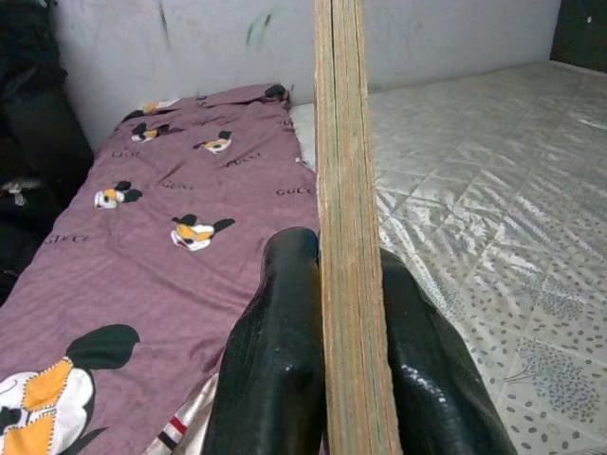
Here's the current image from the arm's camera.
1. Ranking the spot at pixel <264, 217> and the spot at pixel <209, 192> by distance from the camera, which comes out farther?
The spot at pixel <209, 192>.
2. By what amount is the spot at pixel <570, 193> deeper than the spot at pixel <331, 230>? Answer in cm.
69.5 cm.
3. Checking: how far is the spot at pixel <264, 217> from the spot at pixel <587, 117>? Answer in cm.
95.6 cm.
4. Find the distance between the spot at pixel <75, 390> and the spot at pixel <107, 409>. Answer in cm.
6.8 cm.
